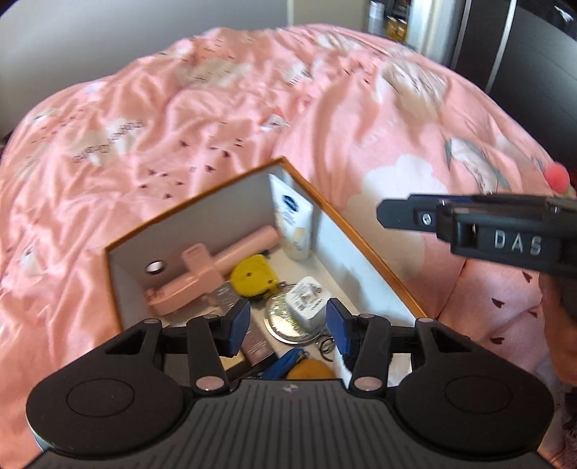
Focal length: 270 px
1. What depth does the camera see the orange box at <194, 202> at in m? A rough figure will do. Leave out the unit.
0.23
2. What depth does the camera see point <70, 297> at in m? A rough figure will do. Leave out the unit.
0.25
3. What depth does the camera see the soft duvet at <216, 108> at in m? A rough figure will do. Leave out the unit.
0.50
4. What depth does the camera see point <226, 165> at in m? A rough figure will do. Leave out the unit.
0.36
5. What depth does the camera see point <308, 128> at in m? A rough figure will do. Leave out the unit.
0.35
6. What depth does the camera see point <247, 70> at in m? A rough figure will do. Leave out the unit.
0.62
7. Which would the camera see as farther away: point <246, 93> or point <347, 99>?
point <246, 93>
8. What is the Euclidean distance between the soft duvet at <216, 108> and the orange box at <194, 202> in m? A rough figure will do. Leave out the unit.
0.36
